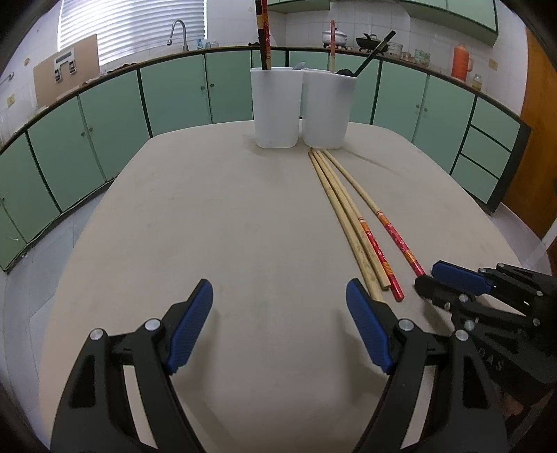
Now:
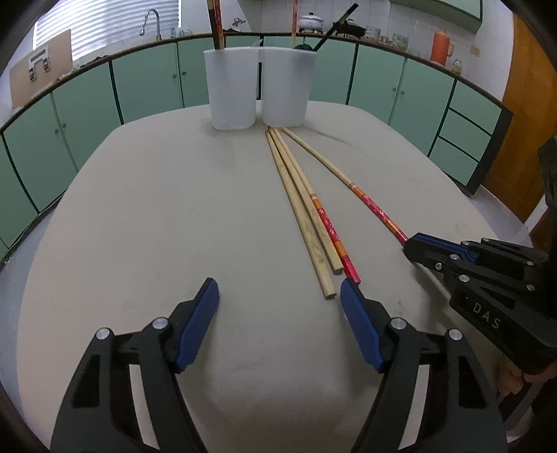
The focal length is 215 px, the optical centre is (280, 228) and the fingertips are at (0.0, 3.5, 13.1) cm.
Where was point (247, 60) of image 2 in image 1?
[293, 81]
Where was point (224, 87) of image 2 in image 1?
[270, 107]
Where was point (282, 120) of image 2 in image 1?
[323, 141]
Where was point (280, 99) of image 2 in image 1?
[322, 120]
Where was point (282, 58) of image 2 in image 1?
[326, 82]
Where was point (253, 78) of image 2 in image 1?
[297, 99]
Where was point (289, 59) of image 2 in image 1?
[332, 83]
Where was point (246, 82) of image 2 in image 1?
[291, 102]
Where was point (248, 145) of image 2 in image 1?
[292, 165]
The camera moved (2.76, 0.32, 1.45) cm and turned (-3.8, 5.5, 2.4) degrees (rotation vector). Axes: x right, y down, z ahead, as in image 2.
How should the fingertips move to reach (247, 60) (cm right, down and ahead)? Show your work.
In image 1: (293, 81)
Lens distortion: too large to triangulate
Depth ≈ 20.3 cm
Right of the camera ≈ -4.0 cm
Down from the camera ≈ -20.8 cm
From the fingertips = (right, down, depth) - fingertips = (-4.0, -20.8, 20.3) - (0.0, 3.5, 13.1) = (-4.0, -24.3, 7.2) cm
Would closing now pinch that exact spot? no
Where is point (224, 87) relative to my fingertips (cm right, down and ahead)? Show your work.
In image 1: (270, 107)
Lens distortion: too large to triangulate
Depth ≈ 22.7 cm
Right of the camera ≈ -7.2 cm
Down from the camera ≈ -18.2 cm
From the fingertips = (right, down, depth) - fingertips = (-7.2, -18.2, 22.7) - (0.0, 3.5, 13.1) = (-7.2, -21.7, 9.6) cm
Would closing now pinch that exact spot? no
